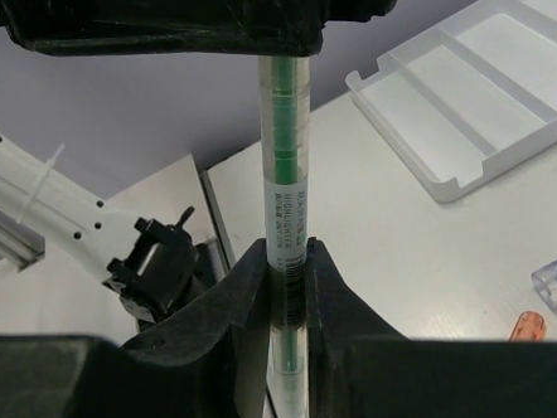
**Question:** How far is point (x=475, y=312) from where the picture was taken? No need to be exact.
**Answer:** roughly 46 cm

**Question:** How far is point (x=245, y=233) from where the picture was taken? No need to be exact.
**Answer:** roughly 65 cm

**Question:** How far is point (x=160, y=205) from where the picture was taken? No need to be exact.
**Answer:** roughly 74 cm

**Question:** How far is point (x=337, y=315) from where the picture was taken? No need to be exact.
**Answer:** roughly 9 cm

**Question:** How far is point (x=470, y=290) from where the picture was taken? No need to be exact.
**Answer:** roughly 47 cm

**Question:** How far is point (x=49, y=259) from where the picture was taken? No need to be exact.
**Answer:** roughly 77 cm

